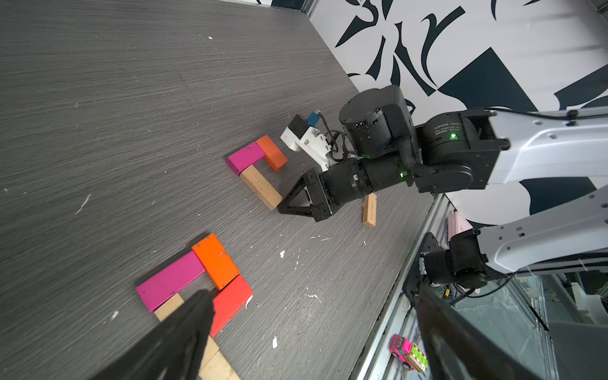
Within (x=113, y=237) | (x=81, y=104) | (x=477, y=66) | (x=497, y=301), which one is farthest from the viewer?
(x=497, y=301)

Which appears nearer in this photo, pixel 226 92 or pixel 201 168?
pixel 201 168

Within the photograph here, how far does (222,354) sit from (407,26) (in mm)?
789

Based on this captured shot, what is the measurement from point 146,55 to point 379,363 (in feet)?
1.977

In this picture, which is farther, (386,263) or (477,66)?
(477,66)

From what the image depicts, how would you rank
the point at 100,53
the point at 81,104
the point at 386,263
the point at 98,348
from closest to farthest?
1. the point at 98,348
2. the point at 81,104
3. the point at 100,53
4. the point at 386,263

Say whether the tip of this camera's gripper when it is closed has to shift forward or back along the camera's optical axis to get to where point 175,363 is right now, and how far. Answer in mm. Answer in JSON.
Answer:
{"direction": "back", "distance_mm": 18}

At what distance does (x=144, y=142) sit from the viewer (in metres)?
0.291

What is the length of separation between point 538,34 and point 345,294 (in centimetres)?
66.2

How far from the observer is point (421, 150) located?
0.808 feet

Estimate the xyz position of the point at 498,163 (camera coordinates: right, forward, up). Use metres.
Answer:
(0.192, 0.215, 0.018)

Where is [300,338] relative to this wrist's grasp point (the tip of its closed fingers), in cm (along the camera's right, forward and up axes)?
(-1.3, 20.1, -15.4)

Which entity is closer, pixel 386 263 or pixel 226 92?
pixel 226 92

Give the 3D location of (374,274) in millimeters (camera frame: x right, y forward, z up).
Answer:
(125, 414, -168)

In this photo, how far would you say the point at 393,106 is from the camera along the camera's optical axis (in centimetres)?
21.3

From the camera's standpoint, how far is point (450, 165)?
22.2 centimetres

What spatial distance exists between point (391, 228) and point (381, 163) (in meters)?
0.284

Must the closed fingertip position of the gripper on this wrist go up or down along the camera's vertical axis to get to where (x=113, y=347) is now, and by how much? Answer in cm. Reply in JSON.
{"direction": "down", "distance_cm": 9.8}

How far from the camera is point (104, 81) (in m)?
0.295

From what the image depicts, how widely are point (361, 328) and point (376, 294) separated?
0.223 ft

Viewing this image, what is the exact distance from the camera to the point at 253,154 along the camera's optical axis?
0.361 meters

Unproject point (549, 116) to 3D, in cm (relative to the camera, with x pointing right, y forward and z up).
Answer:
(23.5, 20.8, 6.1)

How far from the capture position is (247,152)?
0.355 meters

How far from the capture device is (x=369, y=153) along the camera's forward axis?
24.9 cm

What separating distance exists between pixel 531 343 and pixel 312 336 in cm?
73.5

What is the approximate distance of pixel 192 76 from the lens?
1.232 ft

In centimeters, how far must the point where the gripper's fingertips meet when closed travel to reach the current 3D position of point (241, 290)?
20.8
